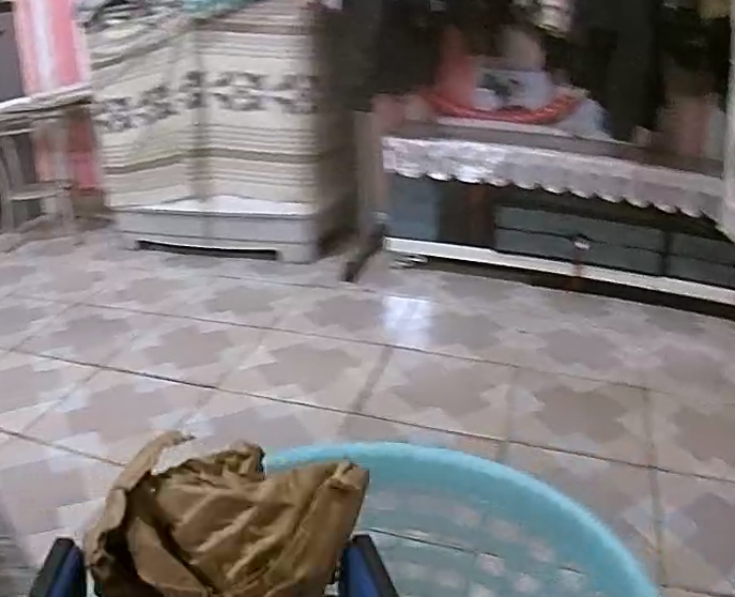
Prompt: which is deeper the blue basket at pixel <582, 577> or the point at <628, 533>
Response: the point at <628, 533>

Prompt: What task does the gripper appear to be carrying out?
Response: Moving crumpled brown paper with a basket.

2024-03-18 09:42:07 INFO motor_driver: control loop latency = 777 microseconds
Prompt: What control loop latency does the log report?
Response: 777 microseconds.

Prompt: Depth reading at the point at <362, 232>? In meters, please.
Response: 2.25 m

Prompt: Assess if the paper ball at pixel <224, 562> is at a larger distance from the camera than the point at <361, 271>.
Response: no

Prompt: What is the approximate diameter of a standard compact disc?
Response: A standard compact disc is approximately 12 centimetres in diameter.

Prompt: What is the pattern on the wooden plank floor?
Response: The floor is tiled, with a grey and beige geometric pattern.

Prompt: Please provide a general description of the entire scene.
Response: The photo shows an indoor room with a patterned tile floor, seen from just behind a gripper. Crumpled brown material sits between the gripper's jaws, beside a light blue basket with holes. In the background are a piece of furniture draped with a striped cloth and a low unit with a scalloped white trim.

